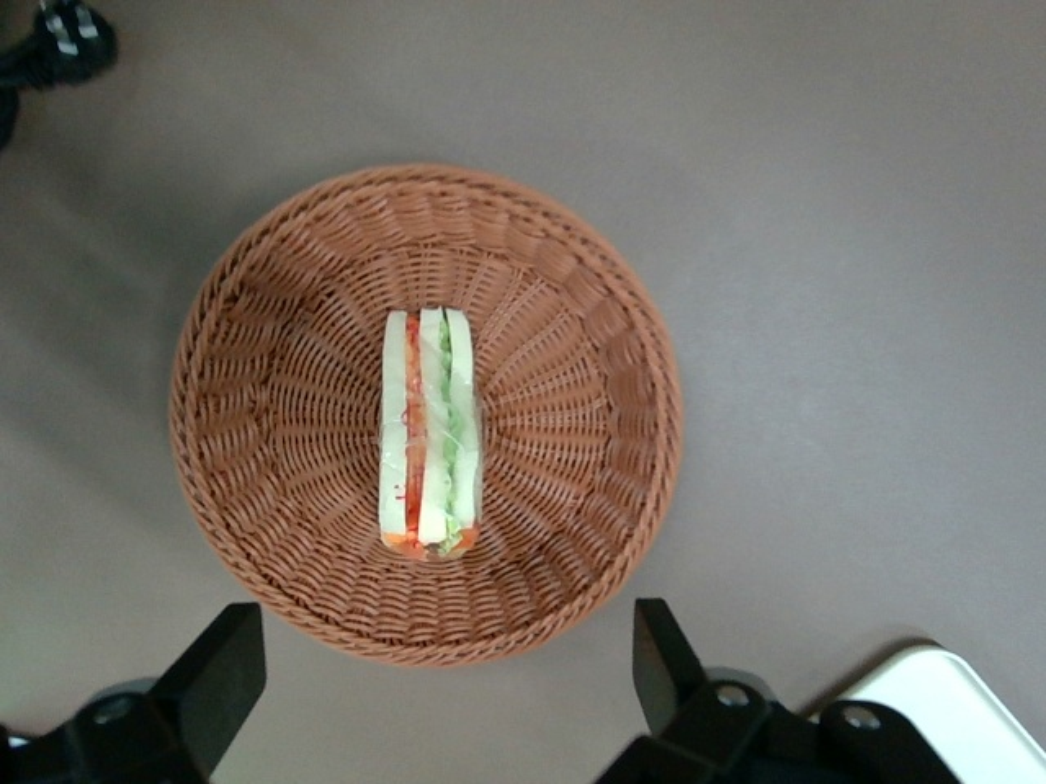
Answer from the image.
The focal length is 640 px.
Claim one: the sandwich is longer than the basket at (247,489). Claim two: the sandwich is shorter than the basket at (247,489). Which one can be rejected, claim two or claim one?
A. claim two
B. claim one
B. claim one
Suppose the robot's fingers can barely span the sandwich. Would they span the basket at (247,489)?
A. no
B. yes
A. no
Which side edge of the frame is the cream tray at (966,704) closest to: left or right?
A. right
B. left
A. right
Were the photo reflected across its horizontal midline, where would the cream tray at (966,704) end up, left or right?
A. right
B. left
A. right
